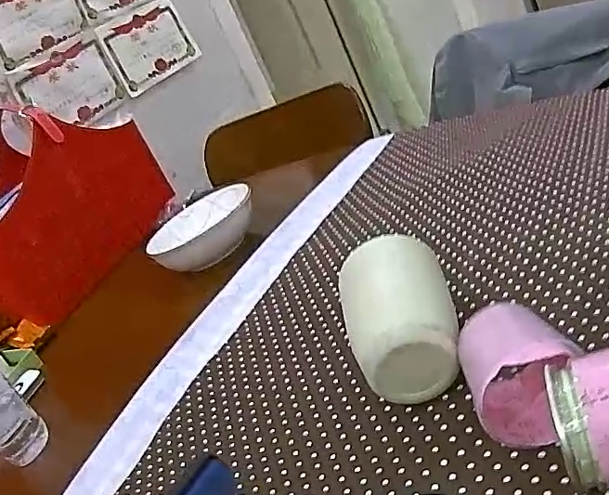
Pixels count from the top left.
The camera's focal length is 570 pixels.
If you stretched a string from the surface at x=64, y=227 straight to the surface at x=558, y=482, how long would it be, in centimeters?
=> 92.2
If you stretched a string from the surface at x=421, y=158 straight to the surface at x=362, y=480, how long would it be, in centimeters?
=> 50.8
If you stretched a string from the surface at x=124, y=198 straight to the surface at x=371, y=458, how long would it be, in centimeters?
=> 87.0
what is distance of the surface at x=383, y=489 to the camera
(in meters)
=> 0.312
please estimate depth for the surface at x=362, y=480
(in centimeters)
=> 32.8
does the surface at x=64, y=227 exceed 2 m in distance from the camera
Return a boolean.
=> false
